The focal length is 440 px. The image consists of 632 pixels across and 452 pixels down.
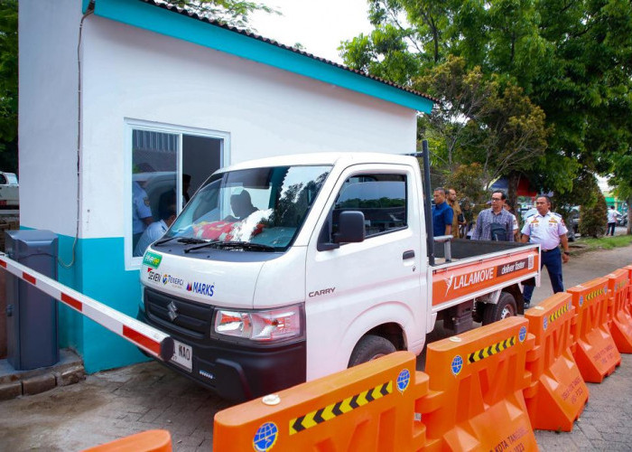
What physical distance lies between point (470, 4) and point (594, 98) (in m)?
4.15

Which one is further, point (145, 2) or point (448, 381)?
point (145, 2)

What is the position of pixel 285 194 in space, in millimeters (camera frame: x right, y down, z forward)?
(-233, -240, 3381)

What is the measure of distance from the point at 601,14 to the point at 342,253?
1266 cm

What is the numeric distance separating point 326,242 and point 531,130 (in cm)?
944

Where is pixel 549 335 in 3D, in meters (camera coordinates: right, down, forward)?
(1.93, 0.91, 3.62)

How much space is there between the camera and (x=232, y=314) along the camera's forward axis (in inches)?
109

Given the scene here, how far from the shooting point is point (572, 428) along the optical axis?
11.6ft

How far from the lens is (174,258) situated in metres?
3.25

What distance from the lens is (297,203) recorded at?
10.7ft

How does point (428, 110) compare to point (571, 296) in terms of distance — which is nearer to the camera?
point (571, 296)

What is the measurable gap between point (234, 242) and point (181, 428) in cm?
153

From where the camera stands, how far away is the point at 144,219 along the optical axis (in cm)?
515

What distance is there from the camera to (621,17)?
37.0 ft

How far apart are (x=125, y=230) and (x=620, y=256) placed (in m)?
15.9

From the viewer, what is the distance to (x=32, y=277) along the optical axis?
3.27m

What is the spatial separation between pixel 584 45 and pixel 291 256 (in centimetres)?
1290

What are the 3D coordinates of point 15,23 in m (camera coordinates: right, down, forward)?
(-5.55, -3.75, 8.09)

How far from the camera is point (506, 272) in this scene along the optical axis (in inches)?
204

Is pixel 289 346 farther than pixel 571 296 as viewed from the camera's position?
No

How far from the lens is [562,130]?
12281 millimetres

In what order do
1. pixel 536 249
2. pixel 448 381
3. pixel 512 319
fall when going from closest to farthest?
pixel 448 381, pixel 512 319, pixel 536 249

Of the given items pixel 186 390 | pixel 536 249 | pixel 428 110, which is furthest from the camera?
pixel 428 110
